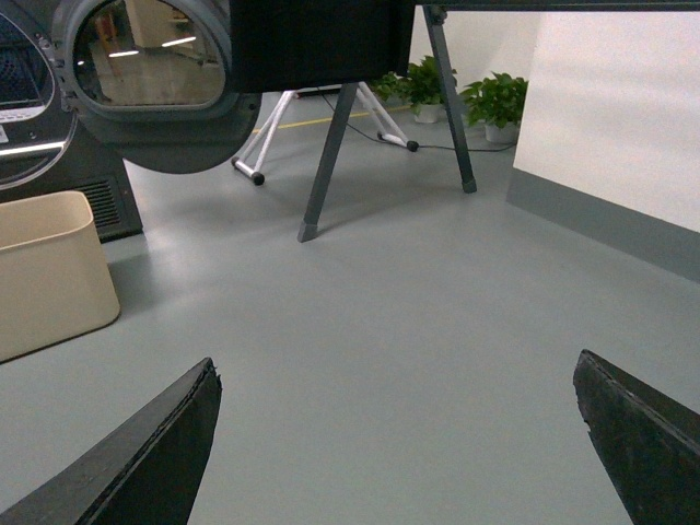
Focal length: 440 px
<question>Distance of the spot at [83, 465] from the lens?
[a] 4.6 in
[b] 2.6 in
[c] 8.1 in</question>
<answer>[b] 2.6 in</answer>
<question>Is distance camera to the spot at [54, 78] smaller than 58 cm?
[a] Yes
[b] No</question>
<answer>[b] No</answer>
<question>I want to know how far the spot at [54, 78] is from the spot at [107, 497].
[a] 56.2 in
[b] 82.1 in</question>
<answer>[a] 56.2 in</answer>
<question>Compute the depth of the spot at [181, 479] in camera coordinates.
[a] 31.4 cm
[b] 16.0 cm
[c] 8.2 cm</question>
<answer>[c] 8.2 cm</answer>
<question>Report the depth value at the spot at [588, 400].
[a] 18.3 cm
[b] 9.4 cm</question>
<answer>[b] 9.4 cm</answer>
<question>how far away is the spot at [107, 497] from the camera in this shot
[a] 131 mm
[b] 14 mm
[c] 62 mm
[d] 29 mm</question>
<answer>[c] 62 mm</answer>
